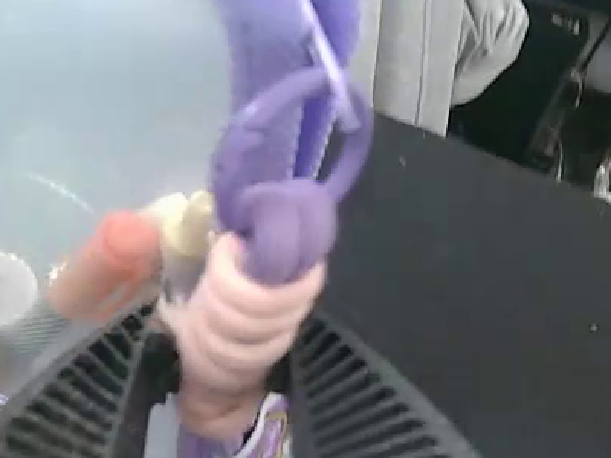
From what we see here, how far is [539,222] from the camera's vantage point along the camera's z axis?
0.336 metres

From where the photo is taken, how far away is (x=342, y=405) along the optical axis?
9.8cm

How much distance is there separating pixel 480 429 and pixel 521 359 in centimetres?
3.8

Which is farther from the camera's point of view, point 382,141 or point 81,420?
point 382,141

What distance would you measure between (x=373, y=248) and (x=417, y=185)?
5.0 centimetres

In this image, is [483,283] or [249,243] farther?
[483,283]

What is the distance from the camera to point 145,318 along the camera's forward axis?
12.0 centimetres

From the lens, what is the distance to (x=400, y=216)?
1.069 feet

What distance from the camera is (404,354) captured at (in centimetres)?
27.4

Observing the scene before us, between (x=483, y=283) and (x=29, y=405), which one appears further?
(x=483, y=283)

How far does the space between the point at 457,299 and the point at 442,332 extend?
0.062ft

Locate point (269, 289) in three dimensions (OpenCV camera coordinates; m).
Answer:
(-0.005, 0.009, 0.106)

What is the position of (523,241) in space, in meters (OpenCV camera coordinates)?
(0.098, 0.006, 0.326)

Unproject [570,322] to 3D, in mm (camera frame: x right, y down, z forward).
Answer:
(108, 38, 298)

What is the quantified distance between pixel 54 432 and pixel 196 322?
0.029 metres

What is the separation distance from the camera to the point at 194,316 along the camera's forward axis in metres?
0.113

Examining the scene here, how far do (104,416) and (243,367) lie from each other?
0.082 feet

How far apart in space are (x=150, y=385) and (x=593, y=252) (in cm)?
26.6

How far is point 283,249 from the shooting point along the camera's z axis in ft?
0.332

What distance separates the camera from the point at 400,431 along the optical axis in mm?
93

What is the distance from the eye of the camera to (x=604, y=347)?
29.2 centimetres
